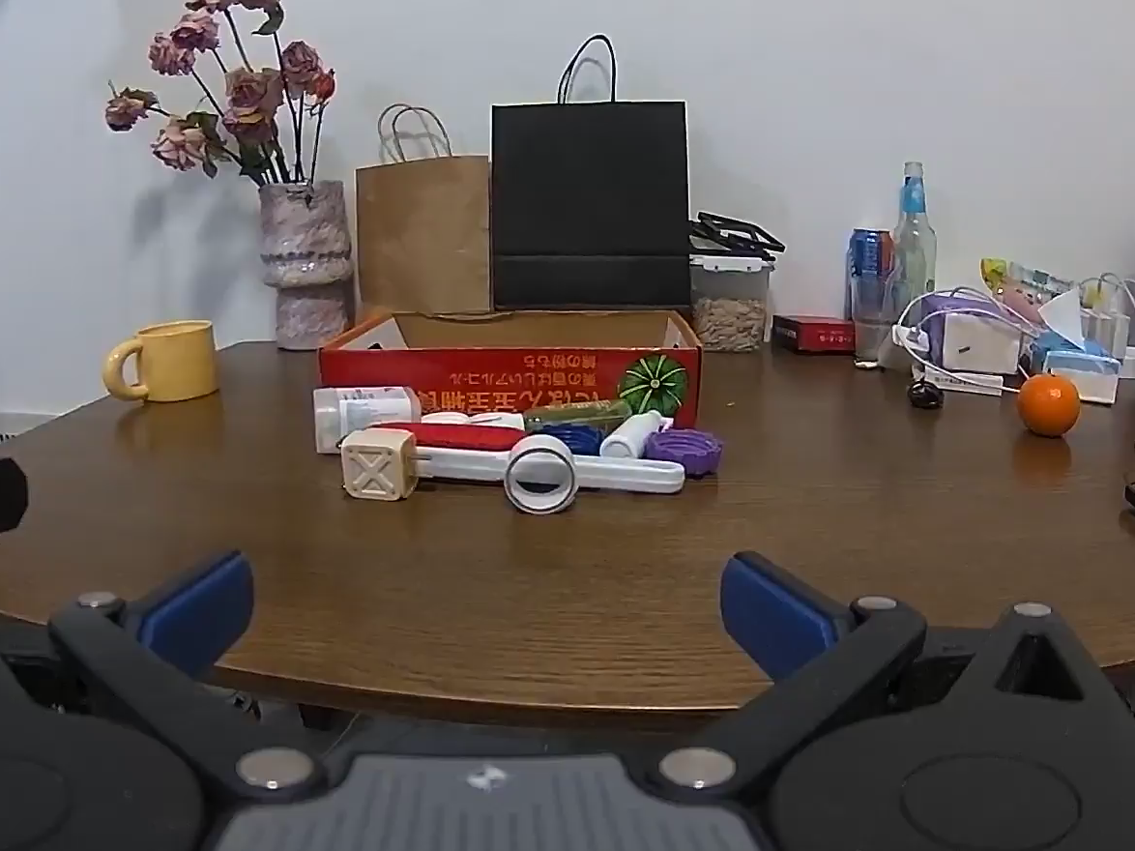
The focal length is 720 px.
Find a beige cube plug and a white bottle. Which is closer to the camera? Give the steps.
Beige cube plug: pixel (378, 458), depth ≈ 46.5 cm
White bottle: pixel (340, 411), depth ≈ 54.6 cm
Compare the depths: 46.5 < 54.6
Closer to the camera: beige cube plug
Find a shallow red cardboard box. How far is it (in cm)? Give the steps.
Location: (512, 363)
Edge pixels: (321, 348), (700, 369)
Size in pixels = √((700 - 321)² + (369 - 348)²) = 380 px
Physical size ≈ 32.4 cm
Distance = focal length · physical size / size in pixels = 720 · 32.4 / 380 = 61.4 cm
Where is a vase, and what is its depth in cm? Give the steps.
Location: (307, 253)
Edge pixels: (263, 268), (352, 263)
Size in pixels = √((352 - 263)² + (268 - 263)²) = 89 px
Physical size ≈ 12.7 cm
Distance = focal length · physical size / size in pixels = 720 · 12.7 / 89 = 102.7 cm
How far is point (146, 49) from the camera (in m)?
1.059
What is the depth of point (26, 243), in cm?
119.8
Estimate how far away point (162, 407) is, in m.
0.721
